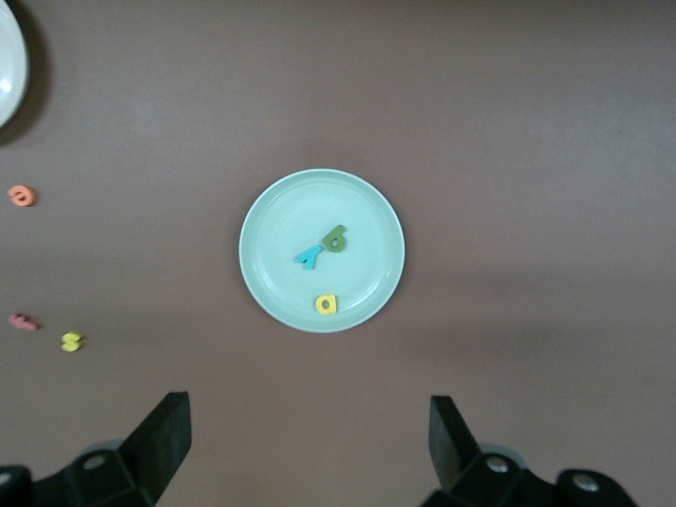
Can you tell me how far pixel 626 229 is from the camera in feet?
1.659

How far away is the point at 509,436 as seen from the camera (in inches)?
21.91

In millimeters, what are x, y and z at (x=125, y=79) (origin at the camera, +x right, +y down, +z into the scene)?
(-257, -209, 483)

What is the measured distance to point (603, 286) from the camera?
518mm

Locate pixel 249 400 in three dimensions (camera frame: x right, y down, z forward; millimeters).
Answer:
(-123, 198, 553)

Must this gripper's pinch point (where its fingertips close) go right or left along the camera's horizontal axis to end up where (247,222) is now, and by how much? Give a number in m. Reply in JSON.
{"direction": "left", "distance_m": 0.099}

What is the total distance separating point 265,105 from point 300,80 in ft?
0.165

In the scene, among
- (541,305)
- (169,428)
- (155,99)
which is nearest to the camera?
(169,428)

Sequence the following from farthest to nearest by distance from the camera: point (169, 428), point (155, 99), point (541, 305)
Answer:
point (541, 305) > point (155, 99) > point (169, 428)

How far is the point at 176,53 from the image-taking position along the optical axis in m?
0.477

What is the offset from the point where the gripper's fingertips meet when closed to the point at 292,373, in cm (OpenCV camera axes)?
(-5.4, 9.8, 38.1)

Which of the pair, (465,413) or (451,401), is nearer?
(451,401)

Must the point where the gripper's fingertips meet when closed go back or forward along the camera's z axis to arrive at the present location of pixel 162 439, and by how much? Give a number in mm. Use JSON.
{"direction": "back", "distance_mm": 38}

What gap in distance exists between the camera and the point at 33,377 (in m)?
0.552

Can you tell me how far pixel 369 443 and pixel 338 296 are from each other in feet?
0.706

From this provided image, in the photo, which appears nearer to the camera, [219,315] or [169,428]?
[169,428]

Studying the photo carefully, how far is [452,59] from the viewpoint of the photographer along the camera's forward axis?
475mm

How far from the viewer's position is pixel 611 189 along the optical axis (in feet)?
1.632

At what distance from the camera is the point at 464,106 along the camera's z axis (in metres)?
0.483

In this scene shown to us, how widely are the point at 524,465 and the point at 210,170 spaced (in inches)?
22.71

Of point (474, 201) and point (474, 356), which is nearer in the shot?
point (474, 201)

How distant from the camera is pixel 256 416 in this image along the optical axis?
1.829 feet

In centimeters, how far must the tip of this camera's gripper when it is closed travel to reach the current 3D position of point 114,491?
8.1

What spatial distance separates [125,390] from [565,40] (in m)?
0.710

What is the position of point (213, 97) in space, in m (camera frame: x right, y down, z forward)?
(-0.151, -0.188, 0.485)

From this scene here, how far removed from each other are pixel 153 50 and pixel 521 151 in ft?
1.488

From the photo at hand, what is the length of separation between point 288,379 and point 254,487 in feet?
0.574
